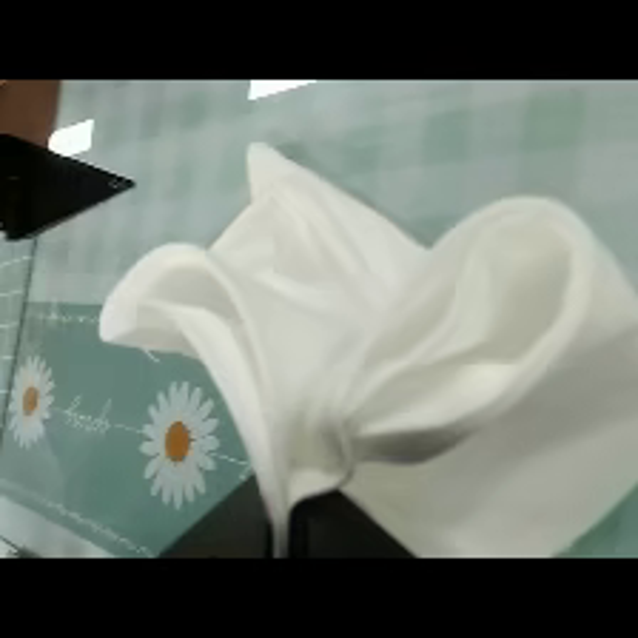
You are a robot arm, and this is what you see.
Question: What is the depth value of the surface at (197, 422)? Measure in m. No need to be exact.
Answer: 0.62 metres.

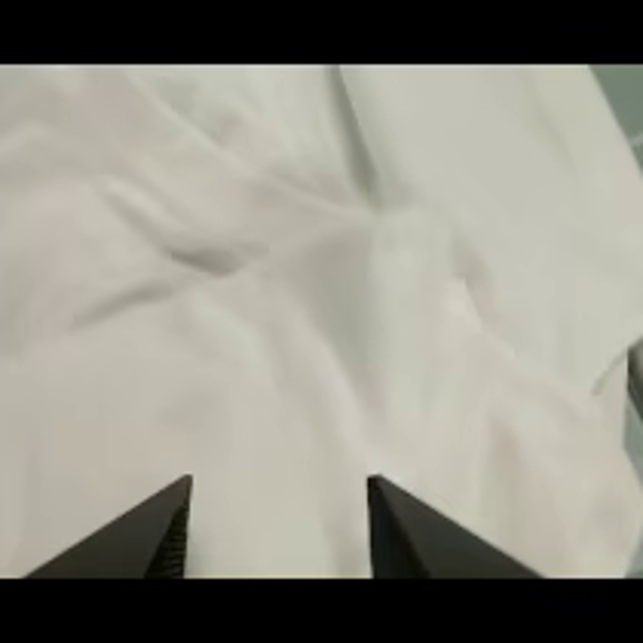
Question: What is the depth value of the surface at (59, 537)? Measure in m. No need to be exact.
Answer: 0.26 metres.

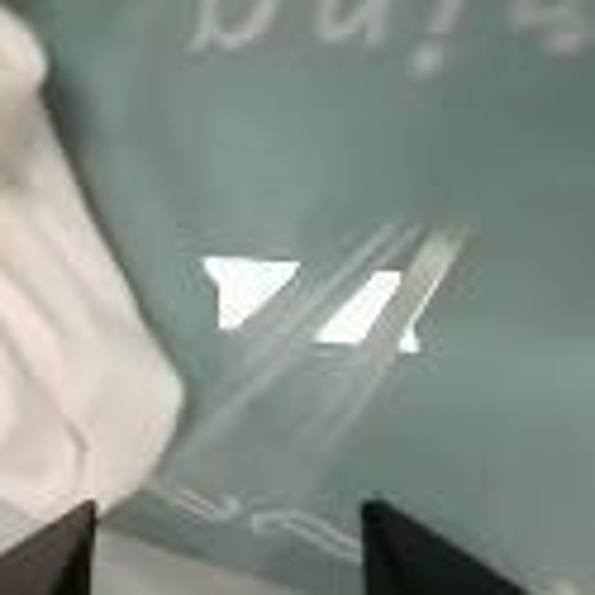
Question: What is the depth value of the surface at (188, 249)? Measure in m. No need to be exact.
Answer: 0.23 metres.

